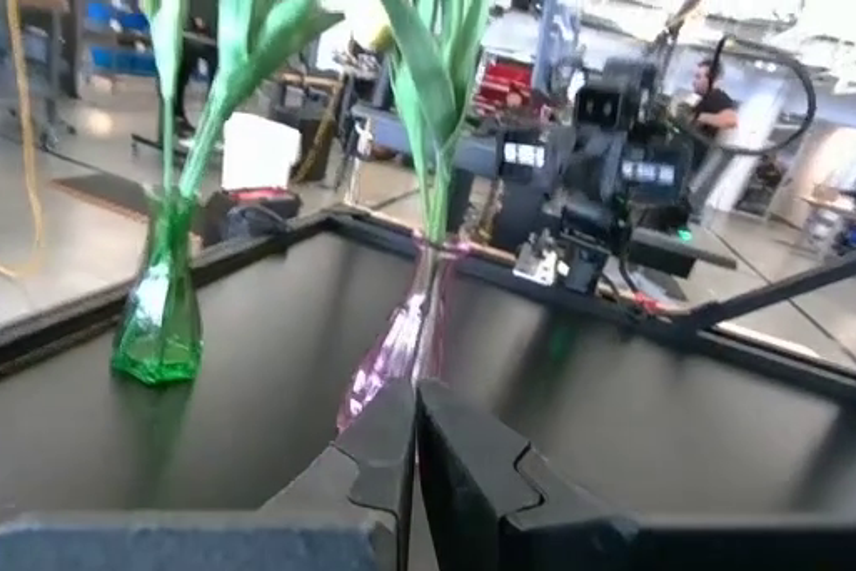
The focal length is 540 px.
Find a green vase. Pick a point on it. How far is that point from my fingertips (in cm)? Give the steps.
Where the fingertips would meet: at (416, 399), depth ≈ 11.0 cm
Green vase: at (159, 331), depth ≈ 36.7 cm
Ahead = object depth − fingertip depth = 36.7 − 11.0 = 25.7 cm
Right of the fingertips ≈ -15.1 cm
Down from the fingertips ≈ -0.1 cm
Total distance = √(ahead² + right² + down²) = √(25.7² + (-15.1)² + (-0.1)²) = 29.8 cm
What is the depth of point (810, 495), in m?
0.425
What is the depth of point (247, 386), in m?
0.394
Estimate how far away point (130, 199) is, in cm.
326.7
